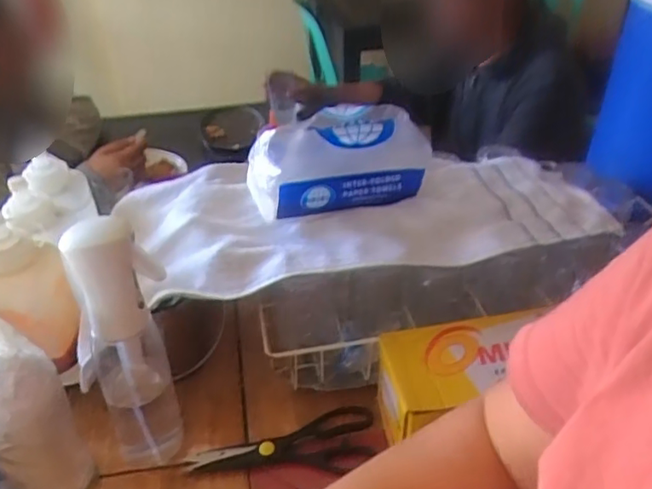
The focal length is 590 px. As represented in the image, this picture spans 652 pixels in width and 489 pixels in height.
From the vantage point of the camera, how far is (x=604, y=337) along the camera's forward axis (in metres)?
0.282

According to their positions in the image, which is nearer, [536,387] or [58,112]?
[536,387]

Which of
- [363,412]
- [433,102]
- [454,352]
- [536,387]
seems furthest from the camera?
[433,102]

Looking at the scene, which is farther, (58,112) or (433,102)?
(433,102)

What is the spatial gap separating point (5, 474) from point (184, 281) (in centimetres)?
23.4

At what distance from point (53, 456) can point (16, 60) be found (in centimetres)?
87.1

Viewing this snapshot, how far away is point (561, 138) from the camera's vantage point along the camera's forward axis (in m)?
1.114

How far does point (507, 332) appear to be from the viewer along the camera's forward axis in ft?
2.054

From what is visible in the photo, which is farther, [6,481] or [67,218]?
[67,218]

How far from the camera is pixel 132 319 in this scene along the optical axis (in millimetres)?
527

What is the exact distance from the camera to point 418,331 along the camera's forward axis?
0.625 metres

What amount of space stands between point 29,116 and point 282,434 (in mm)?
928

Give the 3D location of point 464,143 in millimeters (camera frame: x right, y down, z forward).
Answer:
(371, -272, 1584)

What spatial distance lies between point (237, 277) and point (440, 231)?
0.781 ft

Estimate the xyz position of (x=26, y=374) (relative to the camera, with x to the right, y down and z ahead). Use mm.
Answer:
(-237, 103, 466)

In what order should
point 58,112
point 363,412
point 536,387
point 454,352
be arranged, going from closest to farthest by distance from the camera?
point 536,387
point 454,352
point 363,412
point 58,112

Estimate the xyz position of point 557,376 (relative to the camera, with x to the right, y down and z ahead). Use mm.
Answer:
(124, 71, 316)

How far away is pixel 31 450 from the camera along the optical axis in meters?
0.506

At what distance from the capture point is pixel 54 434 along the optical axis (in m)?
0.515

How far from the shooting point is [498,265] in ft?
2.121

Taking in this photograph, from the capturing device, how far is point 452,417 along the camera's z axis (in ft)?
1.392

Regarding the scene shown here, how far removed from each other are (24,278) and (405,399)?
1.347 ft

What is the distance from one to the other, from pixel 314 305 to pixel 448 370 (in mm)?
154
